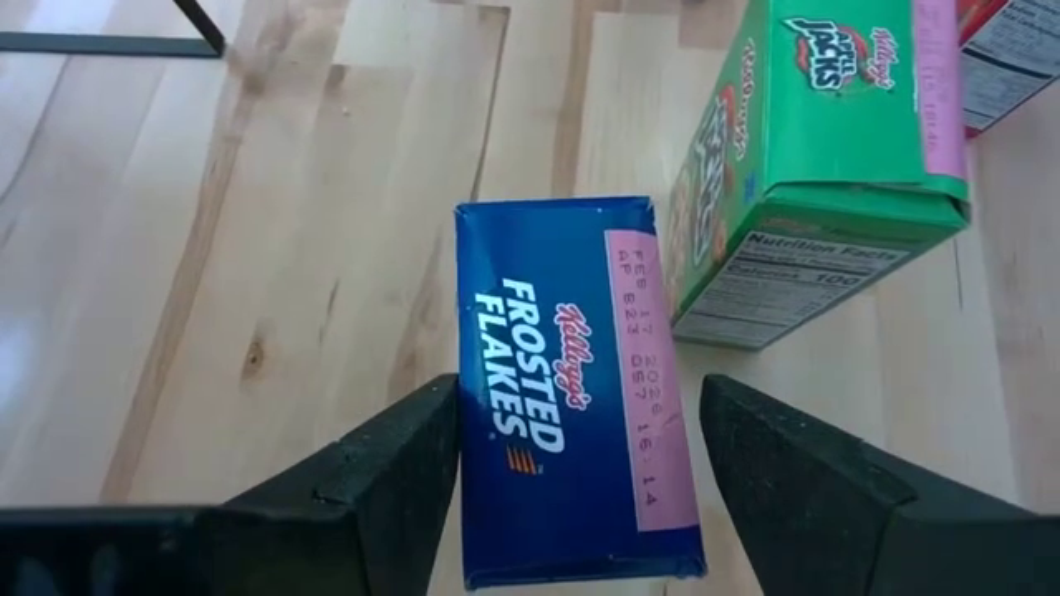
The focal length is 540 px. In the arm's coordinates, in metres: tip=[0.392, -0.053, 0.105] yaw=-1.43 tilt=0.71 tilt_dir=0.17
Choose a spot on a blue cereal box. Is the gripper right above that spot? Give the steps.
Blue cereal box: pixel (580, 494)
Spot straight below the gripper: (584, 396)
Gap right in the picture ≈ -0.002 m
Gap up in the picture ≈ -0.019 m
Picture right, in the arm's axes = (cos(yaw), sin(yaw)) = (cos(-1.43), sin(-1.43)) = (0.140, -0.990)
Picture up, in the arm's axes = (-sin(yaw), cos(yaw)) = (0.990, 0.140)
Move = gap right × picture right + gap up × picture up = -0.002 × (0.140, -0.990) + (-0.019) × (0.990, 0.140) = (-0.019, -0.001) m
Target = tip + move = (0.392, -0.053) + (-0.019, -0.001) = (0.373, -0.054) m
Distance to move = √((-0.019)² + (-0.001)²) = 0.019 m
Lined up (within 0.02 m)? 0.019 < 0.02, so yes
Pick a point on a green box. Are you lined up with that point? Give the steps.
Green box: pixel (822, 187)
Spot straight below the gripper: (584, 396)
Gap right in the picture ≈ 0.050 m
Gap up in the picture ≈ 0.039 m
Picture right, in the arm's axes = (cos(yaw), sin(yaw)) = (cos(-1.43), sin(-1.43)) = (0.140, -0.990)
Picture up, in the arm's axes = (-sin(yaw), cos(yaw)) = (0.990, 0.140)
Move = gap right × picture right + gap up × picture up = 0.050 × (0.140, -0.990) + 0.039 × (0.990, 0.140) = (0.046, -0.044) m
Target = tip + move = (0.392, -0.053) + (0.046, -0.044) = (0.438, -0.097) m
Distance to move = √(0.046² + (-0.044)²) = 0.064 m
Lined up (within 0.02 m)? 0.064 ≥ 0.02, so no
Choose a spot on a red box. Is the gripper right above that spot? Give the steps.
Red box: pixel (1011, 27)
Spot straight below the gripper: (584, 396)
Gap right in the picture ≈ 0.162 m
Gap up in the picture ≈ 0.141 m
Picture right, in the arm's axes = (cos(yaw), sin(yaw)) = (cos(-1.43), sin(-1.43)) = (0.140, -0.990)
Picture up, in the arm's axes = (-sin(yaw), cos(yaw)) = (0.990, 0.140)
Move = gap right × picture right + gap up × picture up = 0.162 × (0.140, -0.990) + 0.141 × (0.990, 0.140) = (0.162, -0.141) m
Target = tip + move = (0.392, -0.053) + (0.162, -0.141) = (0.554, -0.194) m
Distance to move = √(0.162² + (-0.141)²) = 0.215 m
Lined up (within 0.02 m)? 0.215 ≥ 0.02, so no
